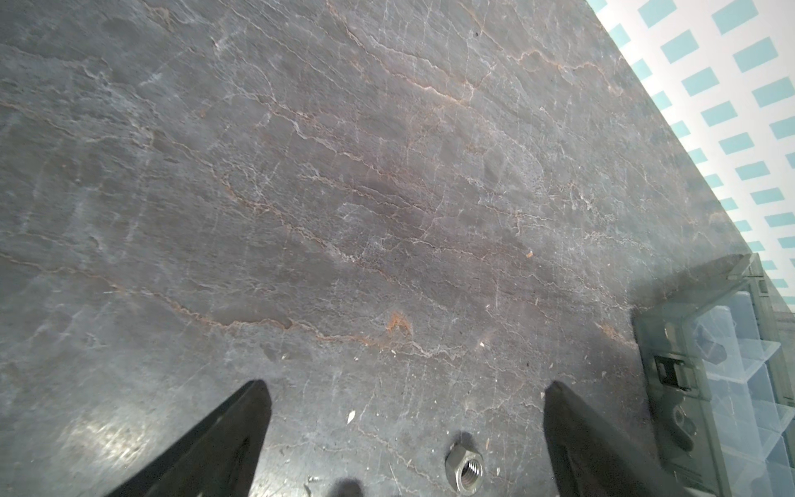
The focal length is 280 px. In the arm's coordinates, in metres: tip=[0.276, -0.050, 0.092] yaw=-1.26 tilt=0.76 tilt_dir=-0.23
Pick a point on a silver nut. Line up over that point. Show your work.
Silver nut: at (465, 464)
Spot straight below the gripper: (338, 351)
Offset right in the picture ≈ 0.088 m
Offset up in the picture ≈ -0.076 m
Picture right, in the arm's axes = (cos(yaw), sin(yaw)) = (cos(-1.26), sin(-1.26)) = (0.306, -0.952)
Picture up, in the arm's axes = (-sin(yaw), cos(yaw)) = (0.952, 0.306)
Move = offset right * picture right + offset up * picture up = 0.088 * (0.306, -0.952) + (-0.076) * (0.952, 0.306) = (-0.045, -0.107) m
New position = tip + move = (0.276, -0.050) + (-0.045, -0.107) = (0.231, -0.157) m
Length of the move = sqrt((-0.045)^2 + (-0.107)^2) = 0.116 m
Lined up before moving (within 0.02 m)? 0.116 >= 0.02, so no
